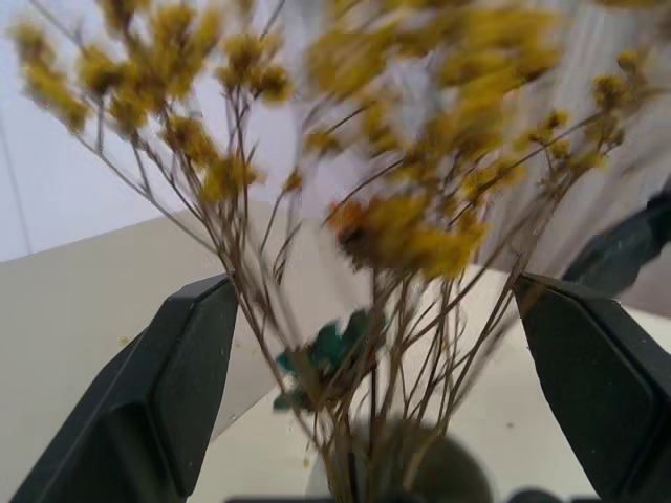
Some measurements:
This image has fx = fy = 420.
Q1. Please report the distance between the lens and pixel column 168, row 306.
[A] 17 centimetres
[B] 8 centimetres
A1. B

Q2. Compute the depth of pixel column 194, row 321 in camera coordinates.
[A] 1 centimetre
[B] 2 centimetres
[C] 4 centimetres
[D] 8 centimetres
A2. D

Q3. Estimate the camera's range to pixel column 18, row 221.
[A] 90 centimetres
[B] 50 centimetres
[C] 160 centimetres
[D] 288 centimetres
A3. B

Q4. What is the distance between the camera and pixel column 624, row 468?
[A] 2 centimetres
[B] 3 centimetres
[C] 7 centimetres
A4. C

Q5. Pixel column 125, row 370 — depth?
[A] 3 centimetres
[B] 6 centimetres
A5. B

Q6. How far away does pixel column 600, row 409 sit from the point where this was shot?
[A] 4 centimetres
[B] 7 centimetres
[C] 14 centimetres
A6. B

Q7. What's the as-the-crow-flies distance from pixel column 600, row 409 to pixel column 18, row 221?
[A] 37 centimetres
[B] 102 centimetres
[C] 61 centimetres
A7. C

